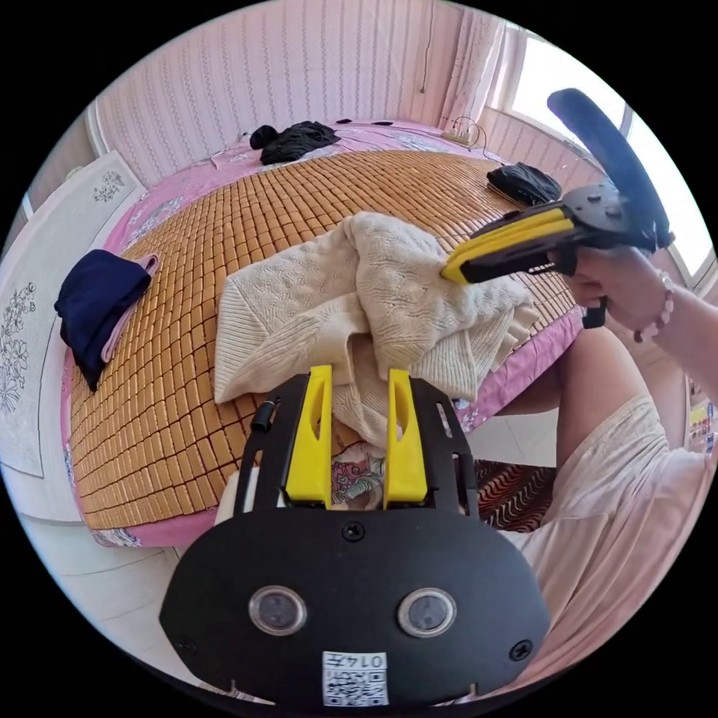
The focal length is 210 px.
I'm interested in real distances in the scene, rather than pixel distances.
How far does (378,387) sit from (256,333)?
0.15 metres

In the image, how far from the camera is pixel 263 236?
321mm

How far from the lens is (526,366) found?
25.1 cm

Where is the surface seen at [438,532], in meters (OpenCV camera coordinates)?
(0.021, 0.045, 0.044)

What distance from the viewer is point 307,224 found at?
339 mm

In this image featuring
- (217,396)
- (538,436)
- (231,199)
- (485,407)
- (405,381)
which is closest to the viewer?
(405,381)

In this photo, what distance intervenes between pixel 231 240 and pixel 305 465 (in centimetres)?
44.7

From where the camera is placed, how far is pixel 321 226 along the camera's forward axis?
33.5 cm

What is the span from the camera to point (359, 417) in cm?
18.9

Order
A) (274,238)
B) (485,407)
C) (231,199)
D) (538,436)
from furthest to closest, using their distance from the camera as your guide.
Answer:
(538,436) > (231,199) > (274,238) > (485,407)

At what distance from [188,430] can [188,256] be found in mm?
358

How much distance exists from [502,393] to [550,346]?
0.13 meters

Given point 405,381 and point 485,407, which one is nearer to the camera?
point 405,381

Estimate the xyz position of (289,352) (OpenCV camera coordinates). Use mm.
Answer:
(-67, -13, 186)

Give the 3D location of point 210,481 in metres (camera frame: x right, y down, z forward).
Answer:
(-0.179, 0.134, 0.186)

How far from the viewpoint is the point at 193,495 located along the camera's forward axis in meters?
0.18

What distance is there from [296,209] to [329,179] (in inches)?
7.20

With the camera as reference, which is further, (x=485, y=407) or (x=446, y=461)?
(x=485, y=407)

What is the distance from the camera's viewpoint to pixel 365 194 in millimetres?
389

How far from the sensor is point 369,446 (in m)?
0.21

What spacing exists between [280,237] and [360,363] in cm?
29.4

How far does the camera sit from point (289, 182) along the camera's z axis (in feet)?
1.38

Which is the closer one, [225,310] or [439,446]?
[439,446]
